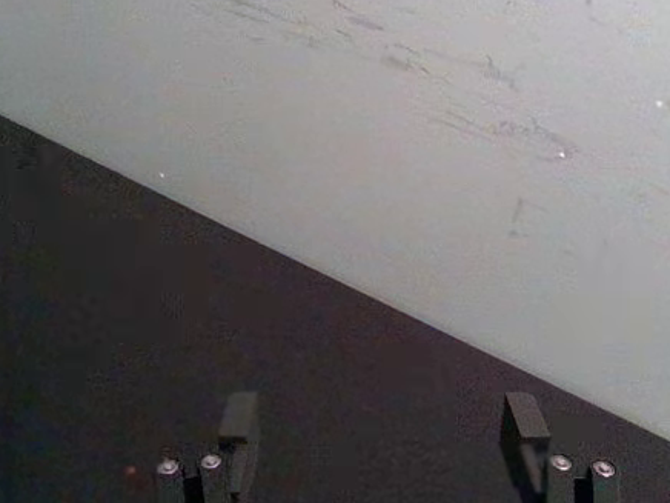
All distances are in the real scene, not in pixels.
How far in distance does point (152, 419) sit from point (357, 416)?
4.50 inches

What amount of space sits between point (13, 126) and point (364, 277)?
0.297 metres

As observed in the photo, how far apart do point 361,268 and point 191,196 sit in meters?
0.145

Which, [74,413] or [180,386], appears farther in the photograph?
[180,386]

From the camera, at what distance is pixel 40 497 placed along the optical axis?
0.273m

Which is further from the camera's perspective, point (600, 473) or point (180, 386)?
point (180, 386)

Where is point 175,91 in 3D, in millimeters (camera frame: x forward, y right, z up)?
(442, -117, 118)

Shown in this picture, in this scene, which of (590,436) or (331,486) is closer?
(331,486)

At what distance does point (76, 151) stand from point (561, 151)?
358 millimetres

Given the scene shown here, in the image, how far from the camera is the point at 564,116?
36.4cm

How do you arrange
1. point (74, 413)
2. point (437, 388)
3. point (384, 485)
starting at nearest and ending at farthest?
point (74, 413) < point (384, 485) < point (437, 388)

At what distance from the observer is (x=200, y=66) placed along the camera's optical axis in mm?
428

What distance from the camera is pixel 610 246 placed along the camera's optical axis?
0.388m

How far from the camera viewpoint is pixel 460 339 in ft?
1.476

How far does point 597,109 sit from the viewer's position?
0.356 m

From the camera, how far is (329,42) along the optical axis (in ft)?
1.288

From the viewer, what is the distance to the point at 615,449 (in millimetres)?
401

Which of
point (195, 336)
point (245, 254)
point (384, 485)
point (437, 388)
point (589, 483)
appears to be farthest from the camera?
point (245, 254)

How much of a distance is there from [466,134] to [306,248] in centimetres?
14.8

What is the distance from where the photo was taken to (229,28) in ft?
1.347

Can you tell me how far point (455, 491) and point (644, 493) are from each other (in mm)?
137

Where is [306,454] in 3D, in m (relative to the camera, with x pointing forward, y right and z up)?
(0.330, -0.015, -0.108)

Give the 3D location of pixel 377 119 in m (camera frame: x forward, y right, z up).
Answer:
(0.403, 0.029, 0.089)
